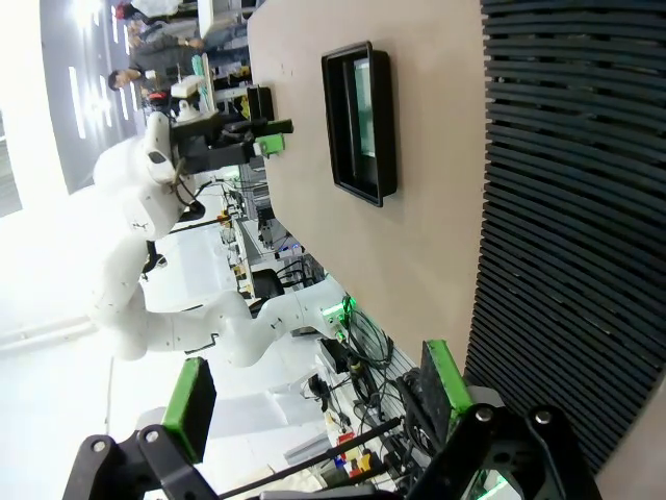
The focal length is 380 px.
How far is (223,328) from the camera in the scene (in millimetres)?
1000

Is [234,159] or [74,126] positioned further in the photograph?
[74,126]

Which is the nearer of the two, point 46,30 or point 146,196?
point 146,196

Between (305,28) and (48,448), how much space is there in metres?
3.97

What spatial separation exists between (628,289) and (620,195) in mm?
56

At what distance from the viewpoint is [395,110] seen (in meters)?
0.40

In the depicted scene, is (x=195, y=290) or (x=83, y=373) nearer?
(x=195, y=290)

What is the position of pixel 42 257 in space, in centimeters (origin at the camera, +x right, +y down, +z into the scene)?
(-330.8, -1.0, 337.9)

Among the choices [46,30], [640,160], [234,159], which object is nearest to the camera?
[640,160]

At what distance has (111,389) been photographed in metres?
3.25

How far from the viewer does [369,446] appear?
1.12m

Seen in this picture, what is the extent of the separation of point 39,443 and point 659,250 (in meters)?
4.27

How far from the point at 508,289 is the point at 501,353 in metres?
0.07

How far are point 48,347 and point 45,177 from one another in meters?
2.08

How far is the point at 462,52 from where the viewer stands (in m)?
0.28

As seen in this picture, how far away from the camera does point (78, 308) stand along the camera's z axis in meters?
3.77

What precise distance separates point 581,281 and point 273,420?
1.45 meters

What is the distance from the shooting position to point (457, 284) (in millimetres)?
379

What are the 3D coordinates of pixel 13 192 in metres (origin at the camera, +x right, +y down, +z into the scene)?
(-3.501, -0.725, 3.000)

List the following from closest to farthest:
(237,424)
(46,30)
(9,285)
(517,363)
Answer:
(517,363)
(237,424)
(46,30)
(9,285)

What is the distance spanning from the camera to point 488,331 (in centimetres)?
31.8

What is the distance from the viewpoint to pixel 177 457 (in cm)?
8.3

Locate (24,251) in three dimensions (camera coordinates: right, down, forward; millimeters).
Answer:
(-3501, -80, 3248)
